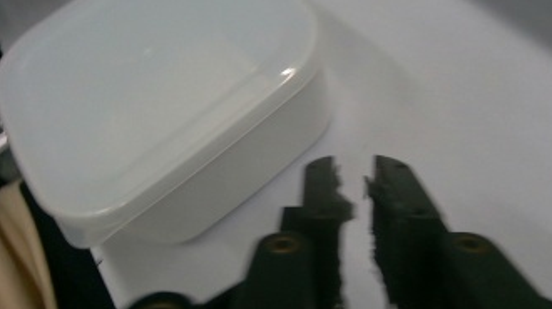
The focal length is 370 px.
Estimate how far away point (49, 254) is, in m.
0.256
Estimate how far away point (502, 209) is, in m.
0.167
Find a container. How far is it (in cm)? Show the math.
Position in the image: (153, 92)
Endpoints: (32, 187), (303, 3)
Span in pixels = √((303 − 32)² + (187 − 3)²) = 328 px
Real span ≈ 12.2 cm
Distance = focal length × real span ÷ span in pixels = 370 × 12.2 ÷ 328 = 13.8 cm
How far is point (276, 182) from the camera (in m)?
0.189
